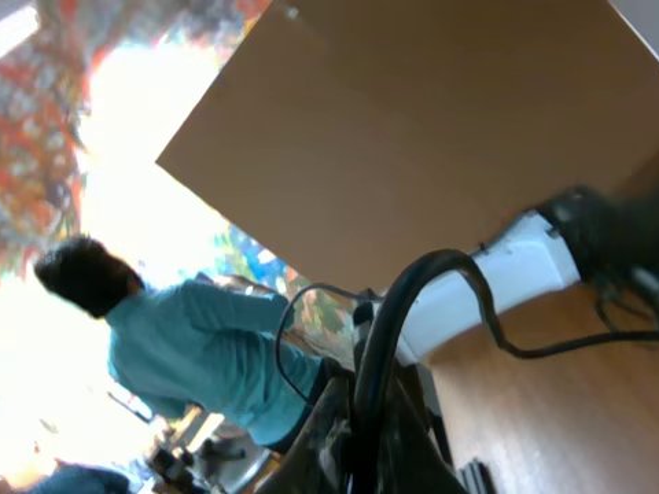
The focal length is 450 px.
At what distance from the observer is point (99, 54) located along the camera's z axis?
7.789ft

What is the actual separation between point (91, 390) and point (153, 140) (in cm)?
169.1

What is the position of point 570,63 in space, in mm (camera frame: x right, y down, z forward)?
(468, -356, 823)

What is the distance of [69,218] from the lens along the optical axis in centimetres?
265.8

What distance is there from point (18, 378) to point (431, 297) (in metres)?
3.385

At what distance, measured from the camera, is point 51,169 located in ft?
8.437

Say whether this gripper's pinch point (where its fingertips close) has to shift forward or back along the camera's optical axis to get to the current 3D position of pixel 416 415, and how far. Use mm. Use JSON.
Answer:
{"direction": "back", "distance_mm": 21}

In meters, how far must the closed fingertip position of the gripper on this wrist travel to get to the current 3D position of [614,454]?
0.649

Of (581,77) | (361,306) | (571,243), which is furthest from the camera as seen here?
(581,77)

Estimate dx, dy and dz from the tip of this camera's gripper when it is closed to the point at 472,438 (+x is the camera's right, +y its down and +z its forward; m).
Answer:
(0.257, 0.318, 0.705)

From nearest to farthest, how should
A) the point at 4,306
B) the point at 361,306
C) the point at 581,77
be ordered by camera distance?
the point at 361,306, the point at 581,77, the point at 4,306

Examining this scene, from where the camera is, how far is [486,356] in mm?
909

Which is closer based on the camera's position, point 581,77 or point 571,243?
point 571,243

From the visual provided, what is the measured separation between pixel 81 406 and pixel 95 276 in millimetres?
2286

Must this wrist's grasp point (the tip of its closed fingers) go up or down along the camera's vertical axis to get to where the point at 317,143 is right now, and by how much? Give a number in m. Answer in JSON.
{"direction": "up", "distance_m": 0.242}

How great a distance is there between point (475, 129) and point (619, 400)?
0.546 meters

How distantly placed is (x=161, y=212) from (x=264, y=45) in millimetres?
1999

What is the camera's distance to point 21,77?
2.413m

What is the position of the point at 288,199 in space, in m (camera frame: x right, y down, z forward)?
(-0.082, -0.099, 0.945)

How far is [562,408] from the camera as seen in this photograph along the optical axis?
67.8 cm

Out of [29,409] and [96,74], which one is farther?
[29,409]

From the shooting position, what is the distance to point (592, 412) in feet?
2.064

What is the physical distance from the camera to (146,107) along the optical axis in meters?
2.461

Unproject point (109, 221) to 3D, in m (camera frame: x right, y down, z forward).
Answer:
(-1.261, -0.147, 2.663)

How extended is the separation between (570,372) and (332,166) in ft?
1.898

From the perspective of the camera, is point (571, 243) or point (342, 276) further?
point (342, 276)

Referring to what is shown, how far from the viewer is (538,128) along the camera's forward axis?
872 millimetres
